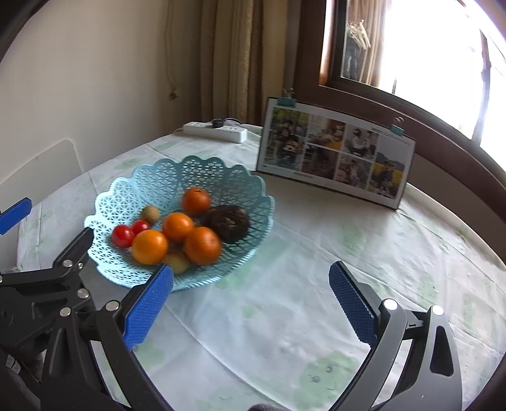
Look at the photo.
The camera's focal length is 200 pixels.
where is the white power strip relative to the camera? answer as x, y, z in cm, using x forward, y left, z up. (46.6, 6.0, 19.0)
